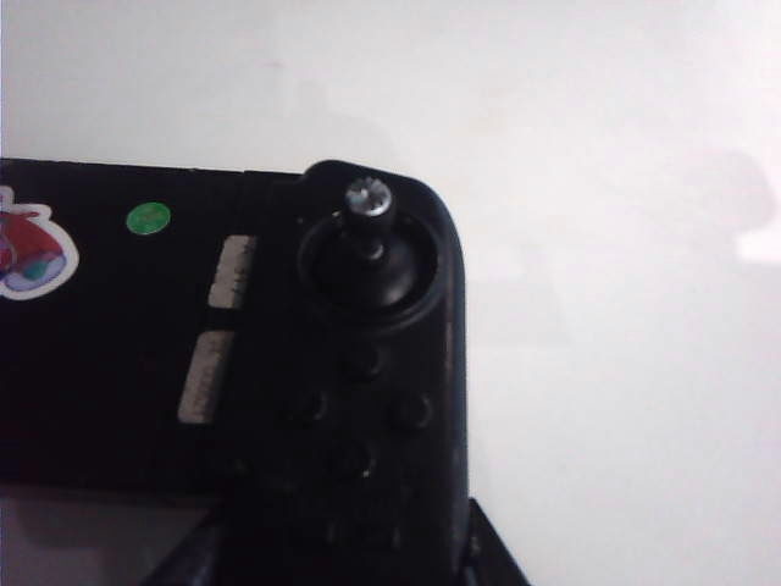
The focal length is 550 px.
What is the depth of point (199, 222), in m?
0.129
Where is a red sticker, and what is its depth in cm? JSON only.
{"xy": [32, 258], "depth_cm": 12.5}
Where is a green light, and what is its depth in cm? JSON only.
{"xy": [148, 219], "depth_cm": 13.0}
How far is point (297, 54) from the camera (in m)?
0.192
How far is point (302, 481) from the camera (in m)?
0.091
